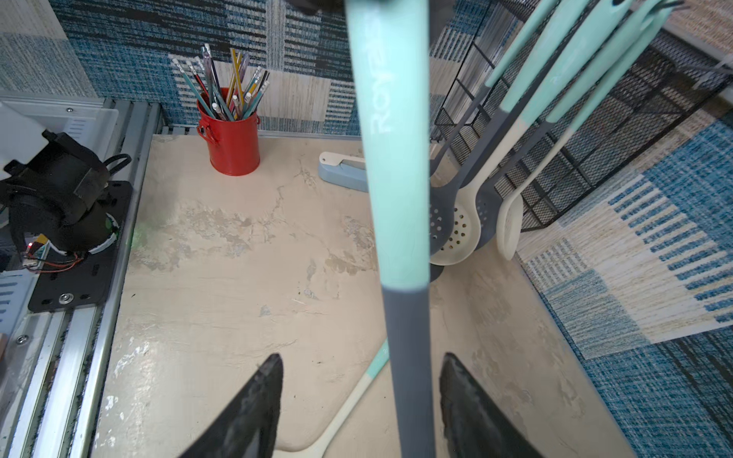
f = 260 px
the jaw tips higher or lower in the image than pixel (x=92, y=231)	lower
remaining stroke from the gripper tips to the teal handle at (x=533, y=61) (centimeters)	21.4
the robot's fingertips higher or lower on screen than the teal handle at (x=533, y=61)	lower
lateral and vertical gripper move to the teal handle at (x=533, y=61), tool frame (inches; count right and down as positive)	6.1, -4.3
